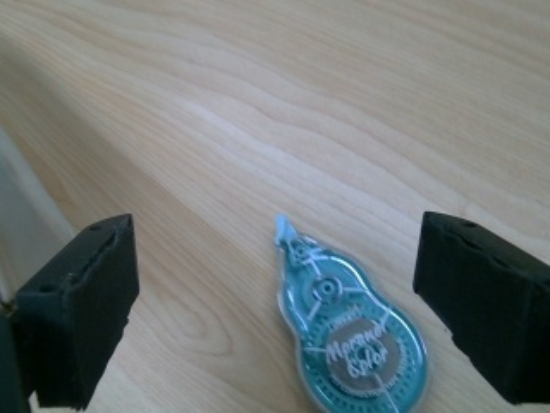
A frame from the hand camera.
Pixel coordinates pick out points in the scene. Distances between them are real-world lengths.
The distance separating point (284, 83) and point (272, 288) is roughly 12.0 centimetres.
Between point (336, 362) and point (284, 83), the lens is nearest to point (336, 362).
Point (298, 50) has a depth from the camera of 23.1 centimetres.
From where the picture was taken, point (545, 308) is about 6.8 centimetres away.
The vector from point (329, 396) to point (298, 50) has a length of 18.9 centimetres.
